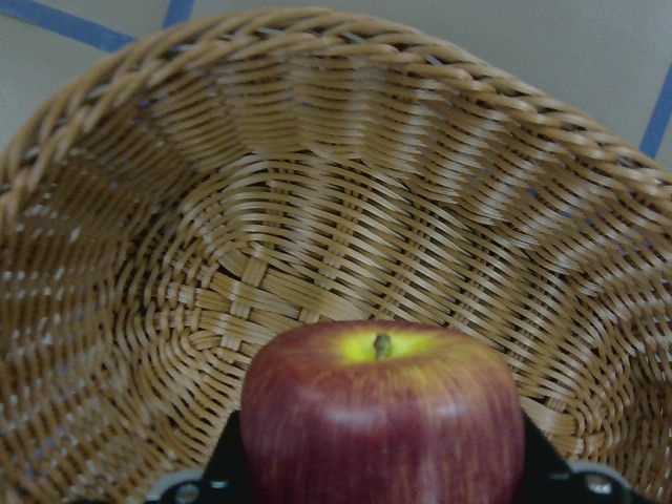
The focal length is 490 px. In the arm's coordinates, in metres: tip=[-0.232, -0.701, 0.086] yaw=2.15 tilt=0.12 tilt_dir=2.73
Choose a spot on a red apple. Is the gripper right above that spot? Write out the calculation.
Red apple: pixel (372, 412)
Where the gripper would land: (374, 427)
Error right in the picture ≈ -0.007 m
Error up in the picture ≈ 0.022 m
Picture right, in the arm's axes = (cos(yaw), sin(yaw)) = (cos(2.15), sin(2.15)) = (-0.547, 0.837)
Picture up, in the arm's axes = (-sin(yaw), cos(yaw)) = (-0.837, -0.547)
Move = error right * picture right + error up * picture up = -0.007 * (-0.547, 0.837) + 0.022 * (-0.837, -0.547) = (-0.015, -0.018) m
New position = tip + move = (-0.232, -0.701) + (-0.015, -0.018) = (-0.247, -0.719) m
Length of the move = sqrt((-0.015)^2 + (-0.018)^2) = 0.023 m
Lined up (within 0.02 m)? 0.023 >= 0.02, so no
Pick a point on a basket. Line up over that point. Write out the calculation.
Basket: pixel (257, 173)
Where the gripper would land: (374, 427)
Error right in the picture ≈ -0.039 m
Error up in the picture ≈ 0.091 m
Picture right, in the arm's axes = (cos(yaw), sin(yaw)) = (cos(2.15), sin(2.15)) = (-0.547, 0.837)
Picture up, in the arm's axes = (-sin(yaw), cos(yaw)) = (-0.837, -0.547)
Move = error right * picture right + error up * picture up = -0.039 * (-0.547, 0.837) + 0.091 * (-0.837, -0.547) = (-0.055, -0.082) m
New position = tip + move = (-0.232, -0.701) + (-0.055, -0.082) = (-0.287, -0.783) m
Length of the move = sqrt((-0.055)^2 + (-0.082)^2) = 0.099 m
Already lined up (within 0.02 m)? 0.099 >= 0.02, so no
